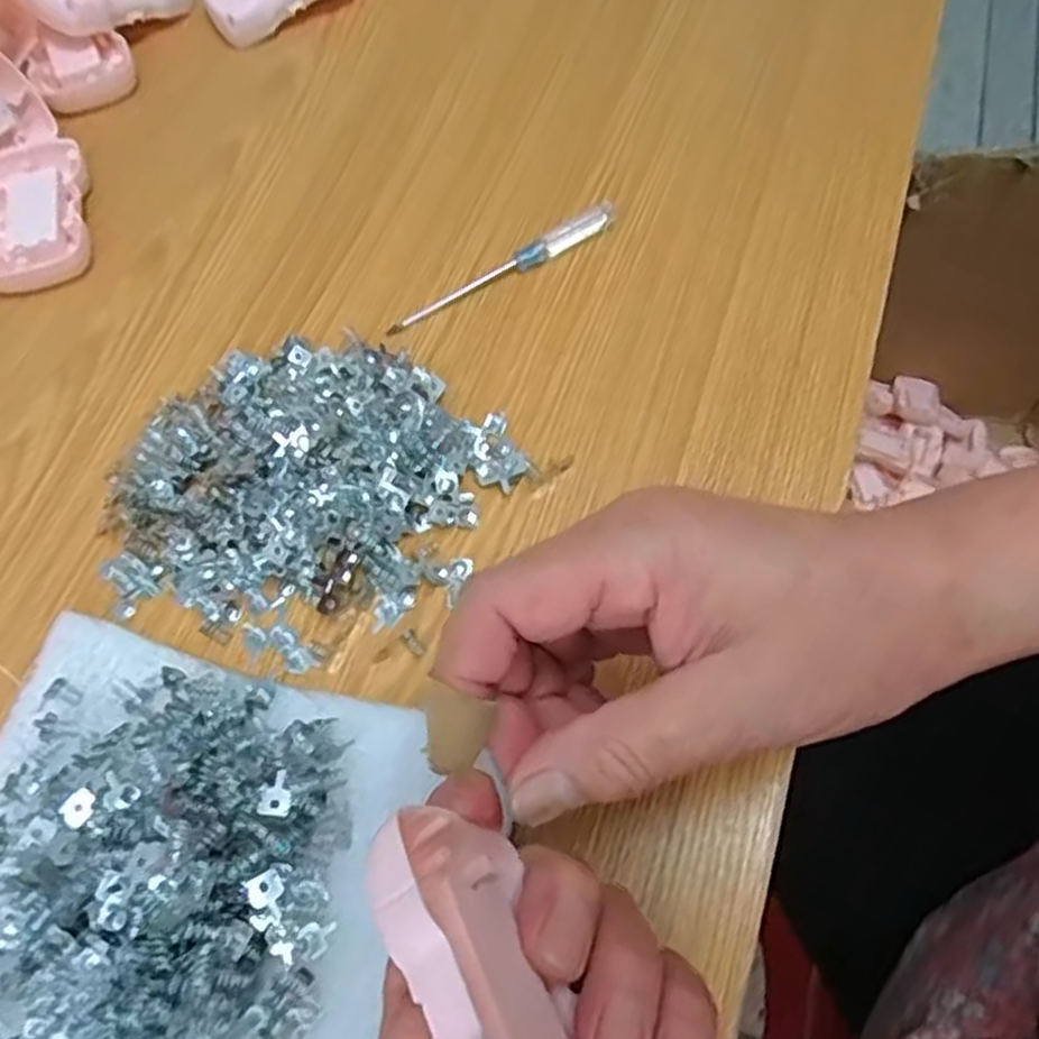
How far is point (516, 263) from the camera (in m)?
0.373
